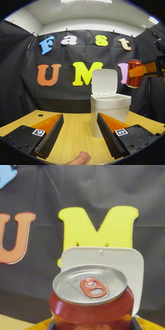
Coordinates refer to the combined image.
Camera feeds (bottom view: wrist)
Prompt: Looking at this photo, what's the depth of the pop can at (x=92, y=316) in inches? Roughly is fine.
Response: approximately 4 inches

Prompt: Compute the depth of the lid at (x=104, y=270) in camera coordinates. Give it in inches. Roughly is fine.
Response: approximately 5 inches

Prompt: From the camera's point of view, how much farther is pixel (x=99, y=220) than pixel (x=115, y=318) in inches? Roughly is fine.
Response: approximately 24 inches

